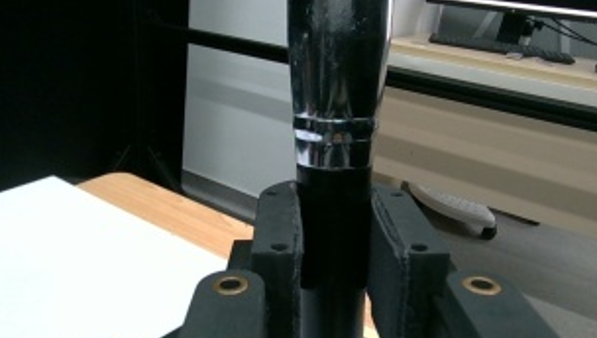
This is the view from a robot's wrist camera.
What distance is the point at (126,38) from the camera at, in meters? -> Somewhere near 1.380 meters.
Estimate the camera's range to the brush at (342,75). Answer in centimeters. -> The brush at (342,75) sits about 8.2 centimeters away.
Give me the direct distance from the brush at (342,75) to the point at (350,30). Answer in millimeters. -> approx 8 millimeters
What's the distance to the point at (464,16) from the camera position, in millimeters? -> It's roughly 1815 millimeters from the lens.
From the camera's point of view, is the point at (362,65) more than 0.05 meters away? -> Yep
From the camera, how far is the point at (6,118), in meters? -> It's roughly 1.172 meters from the lens.
